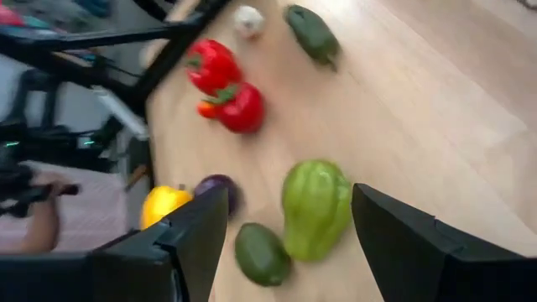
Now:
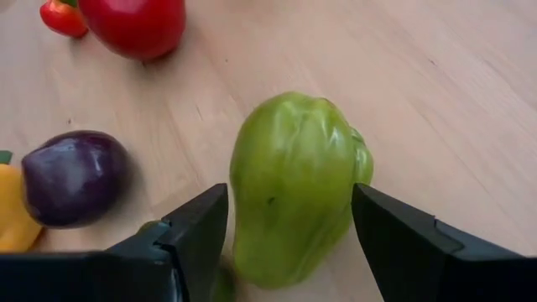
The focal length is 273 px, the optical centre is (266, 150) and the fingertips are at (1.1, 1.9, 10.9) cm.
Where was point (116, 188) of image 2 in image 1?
[232, 205]
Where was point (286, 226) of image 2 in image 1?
[305, 227]
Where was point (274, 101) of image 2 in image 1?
[298, 162]
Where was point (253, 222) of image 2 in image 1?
[290, 225]
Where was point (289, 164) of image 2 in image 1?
[303, 195]
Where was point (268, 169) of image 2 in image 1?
[294, 198]
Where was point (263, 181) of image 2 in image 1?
[293, 204]
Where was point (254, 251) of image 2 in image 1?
[292, 238]
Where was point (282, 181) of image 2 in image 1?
[300, 203]
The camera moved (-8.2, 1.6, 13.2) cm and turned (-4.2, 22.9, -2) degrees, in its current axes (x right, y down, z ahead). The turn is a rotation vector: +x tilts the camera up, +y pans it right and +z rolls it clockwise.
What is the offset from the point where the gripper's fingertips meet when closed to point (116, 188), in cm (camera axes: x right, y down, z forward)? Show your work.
Match in image 1: (232, 205)
Lens distortion: small, but the shift is too small to rely on once the turn is undone
Depth by eye ≈ 18.5 cm
Right of the camera = (x - centre x) × depth / focal length = (116 - 266) × 18.5 / 273 = -10.2 cm
Down from the camera = (y - centre y) × depth / focal length = (188 - 150) × 18.5 / 273 = 2.6 cm
Offset = (right, down, depth) - fingertips = (-10.2, 2.6, 18.5) - (1.1, 1.9, 10.9) = (-11.3, 0.7, 7.6) cm
Between the fingers? no
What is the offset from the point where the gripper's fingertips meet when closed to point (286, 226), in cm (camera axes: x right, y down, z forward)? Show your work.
Match in image 1: (305, 227)
Lens distortion: small
Corrected for the turn = (305, 227) rotated by (4.2, -22.9, 2) degrees = (192, 207)
Disparity in x = 192 - 286 = -94 px
Pixels from centre = 192 - 266 = -74 px
Depth = (focal length × move right - pixels from centre × move ahead) / disparity = (273 × (-8.2) - (-74) × 13.2) / (-94) = (-2238.6 - (-976.8)) / (-94) = -1261.8 / (-94) = 13.4 cm
Right of the camera = (x - centre x) × depth / focal length = (286 - 266) × 13.4 / 273 = 1.0 cm
Down from the camera = (y - centre y) × depth / focal length = (226 - 150) × 13.4 / 273 = 3.7 cm
Offset = (right, down, depth) - fingertips = (1.0, 3.7, 13.4) - (1.1, 1.9, 10.9) = (-0.1, 1.8, 2.5) cm
Between the fingers? no
